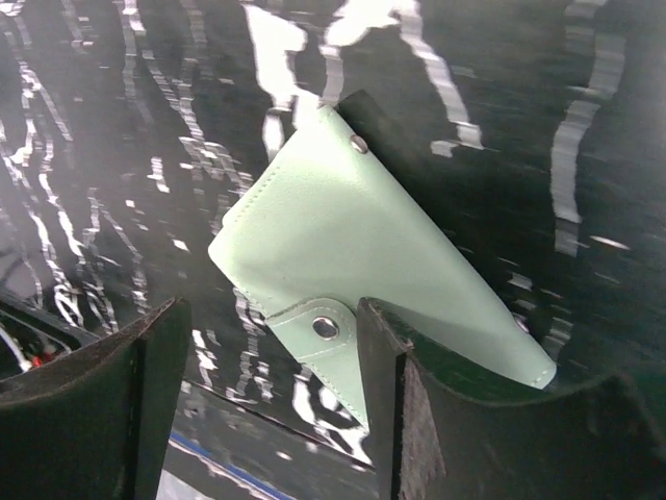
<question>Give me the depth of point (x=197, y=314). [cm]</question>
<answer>Roughly 23.0 cm from the viewpoint.</answer>
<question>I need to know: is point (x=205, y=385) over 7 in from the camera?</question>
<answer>yes</answer>
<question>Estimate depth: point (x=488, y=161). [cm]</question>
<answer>About 12.9 cm from the camera.</answer>
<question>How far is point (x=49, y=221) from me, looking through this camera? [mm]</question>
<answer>263 mm.</answer>
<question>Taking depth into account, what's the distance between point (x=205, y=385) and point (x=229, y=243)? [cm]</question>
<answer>Roughly 13.4 cm in a straight line.</answer>
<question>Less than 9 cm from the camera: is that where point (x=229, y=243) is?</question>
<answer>no</answer>
